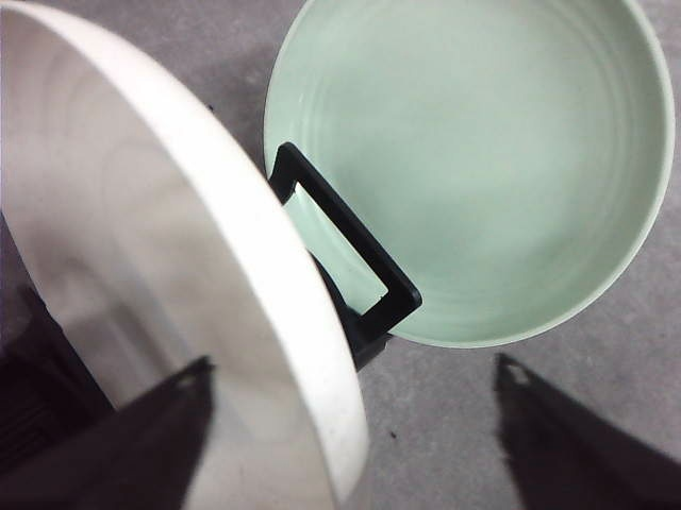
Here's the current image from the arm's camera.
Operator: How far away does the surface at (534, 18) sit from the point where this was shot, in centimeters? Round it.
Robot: approximately 21 cm
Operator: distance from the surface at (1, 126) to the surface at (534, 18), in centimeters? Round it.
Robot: approximately 22 cm
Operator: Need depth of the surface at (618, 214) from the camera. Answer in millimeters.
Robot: approximately 211 mm
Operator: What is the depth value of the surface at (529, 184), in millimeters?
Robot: approximately 240 mm
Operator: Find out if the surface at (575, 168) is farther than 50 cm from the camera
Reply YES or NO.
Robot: NO
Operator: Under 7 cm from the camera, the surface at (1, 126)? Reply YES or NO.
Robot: NO
